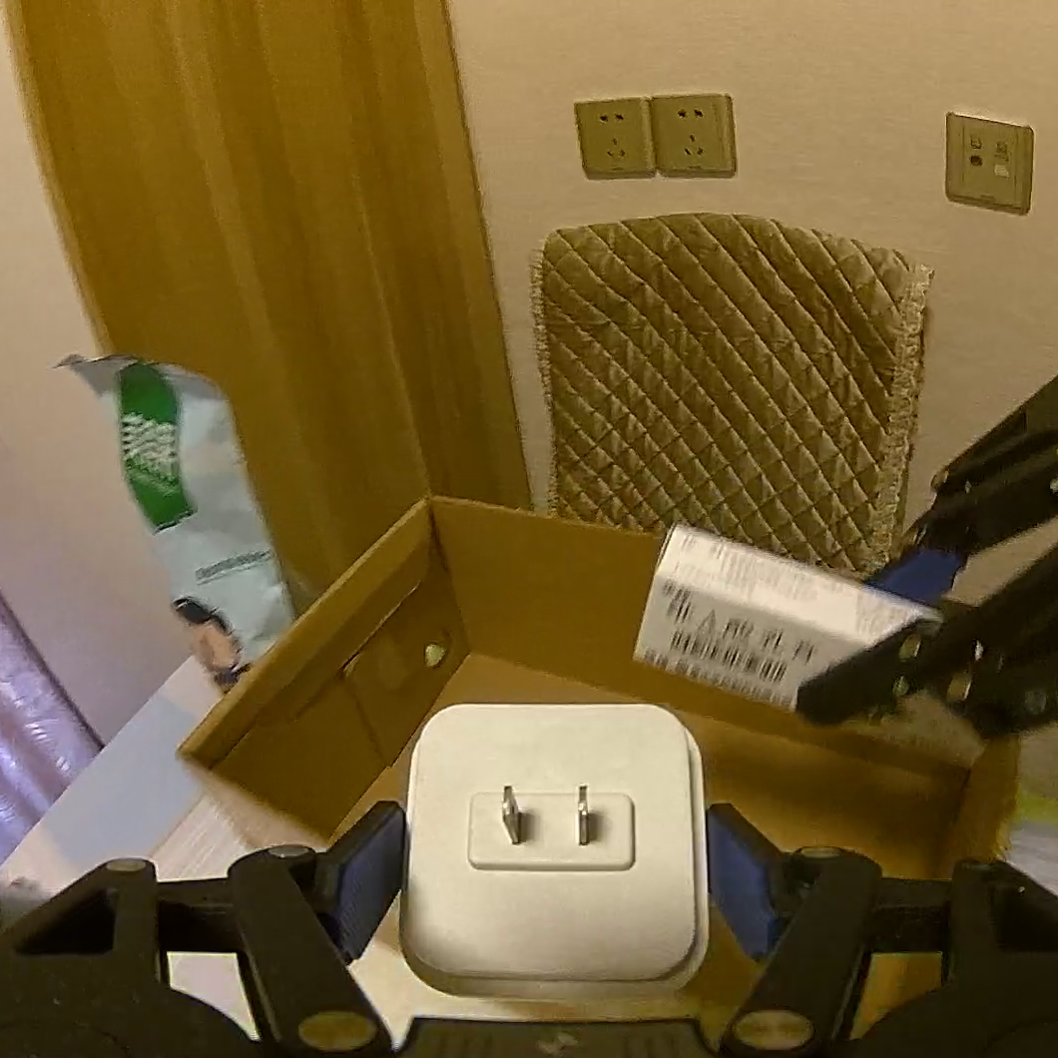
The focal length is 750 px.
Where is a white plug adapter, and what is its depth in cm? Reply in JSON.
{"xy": [554, 821], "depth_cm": 13.5}
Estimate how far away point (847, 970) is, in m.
0.069
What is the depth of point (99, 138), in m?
0.357
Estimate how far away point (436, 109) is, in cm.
64.7
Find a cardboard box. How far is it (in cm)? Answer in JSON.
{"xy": [471, 601], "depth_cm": 47.3}
